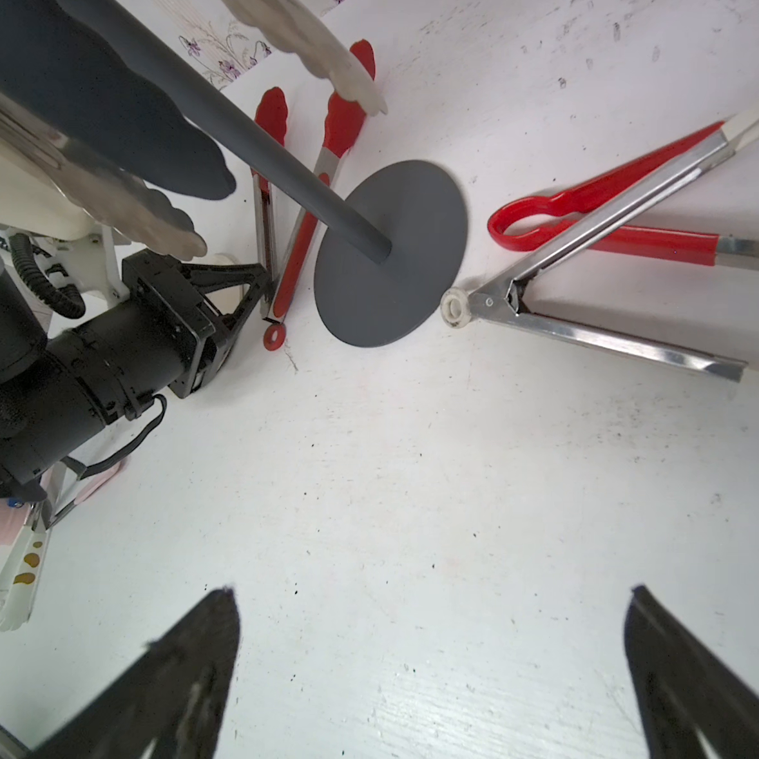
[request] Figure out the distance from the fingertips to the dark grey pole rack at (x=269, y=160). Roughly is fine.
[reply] 23 cm
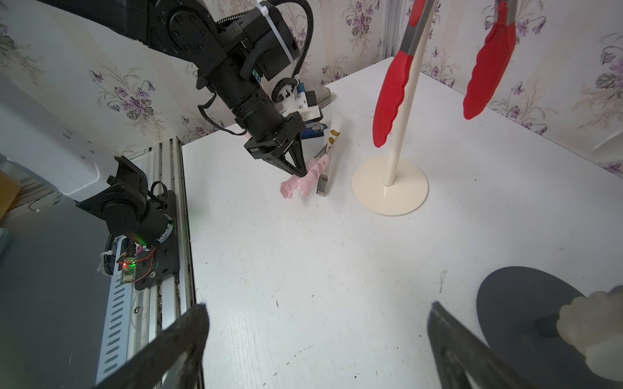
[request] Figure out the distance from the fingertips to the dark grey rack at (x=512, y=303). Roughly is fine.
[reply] 33 cm
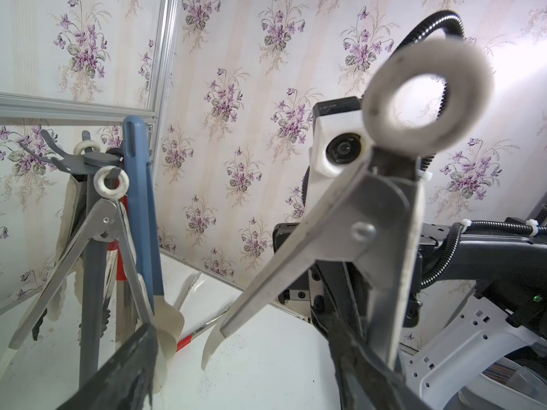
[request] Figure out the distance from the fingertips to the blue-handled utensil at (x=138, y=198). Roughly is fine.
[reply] 14 cm
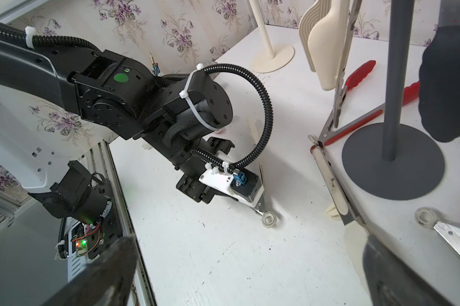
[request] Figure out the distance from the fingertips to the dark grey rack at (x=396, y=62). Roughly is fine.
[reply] 26 cm
